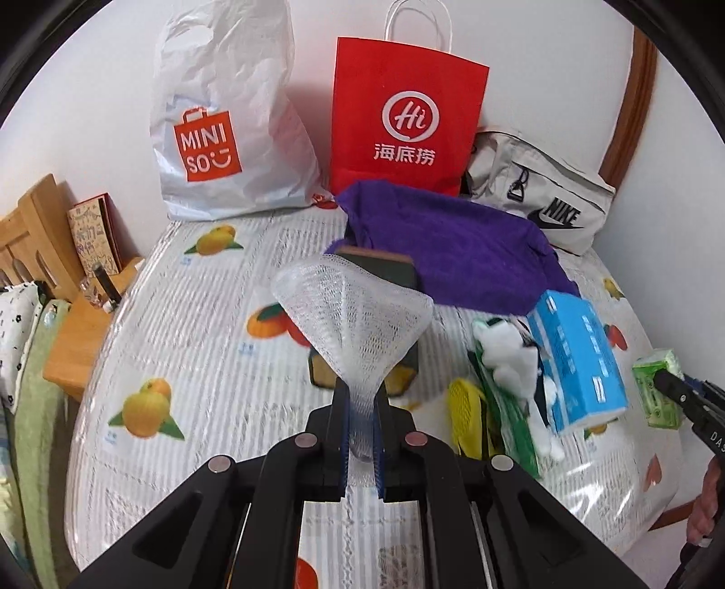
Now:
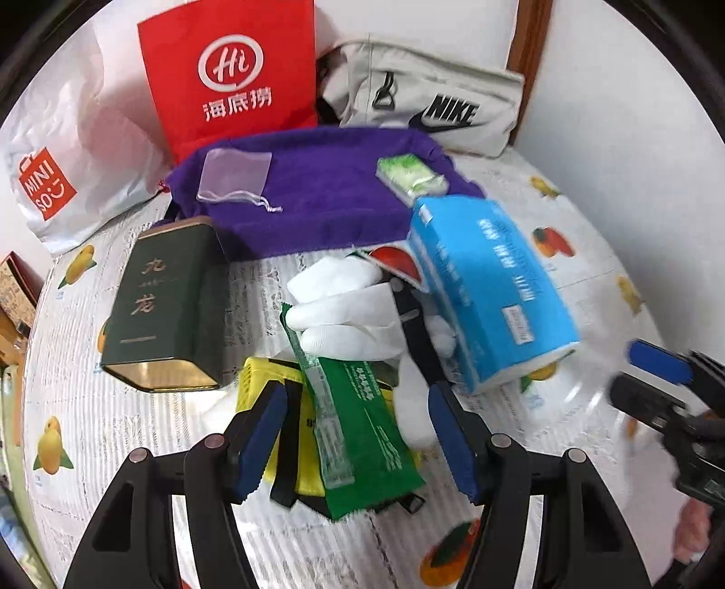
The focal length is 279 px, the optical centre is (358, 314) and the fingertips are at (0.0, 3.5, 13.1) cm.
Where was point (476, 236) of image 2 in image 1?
[581, 327]
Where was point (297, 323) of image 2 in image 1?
[490, 363]
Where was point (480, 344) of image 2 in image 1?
[576, 398]
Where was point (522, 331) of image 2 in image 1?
[600, 394]
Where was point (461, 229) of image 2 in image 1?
[573, 320]
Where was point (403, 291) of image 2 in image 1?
[538, 354]
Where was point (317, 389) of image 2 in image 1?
[505, 408]
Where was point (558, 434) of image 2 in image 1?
[601, 473]
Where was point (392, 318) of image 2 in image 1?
[534, 372]
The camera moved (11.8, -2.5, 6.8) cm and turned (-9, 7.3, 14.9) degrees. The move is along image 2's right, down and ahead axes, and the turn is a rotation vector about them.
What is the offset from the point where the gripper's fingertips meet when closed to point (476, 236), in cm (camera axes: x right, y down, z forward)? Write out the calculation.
Match in image 1: (581, 327)
Lens distortion: too large to triangulate
Depth by eye ≈ 19.4 cm
Right of the camera ≈ 9.1 cm
Down from the camera ≈ -6.0 cm
From the fingertips = (right, down, depth) − fingertips = (9.1, -6.0, 19.4) − (0.0, 3.5, 13.1) = (9.1, -9.5, 6.3) cm
Between the fingers? no
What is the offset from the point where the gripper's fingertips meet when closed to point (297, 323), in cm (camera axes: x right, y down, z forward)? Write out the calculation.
Match in image 1: (490, 363)
Lens distortion: too large to triangulate
Depth by eye ≈ 15.1 cm
Right of the camera = (x − centre x) × depth / focal length = (297 − 358) × 15.1 / 279 = -3.3 cm
Down from the camera = (y − centre y) × depth / focal length = (323 − 314) × 15.1 / 279 = 0.5 cm
From the fingertips = (right, down, depth) − fingertips = (-3.3, 0.5, 15.1) − (0.0, 3.5, 13.1) = (-3.3, -3.0, 2.0) cm
Between the fingers? no
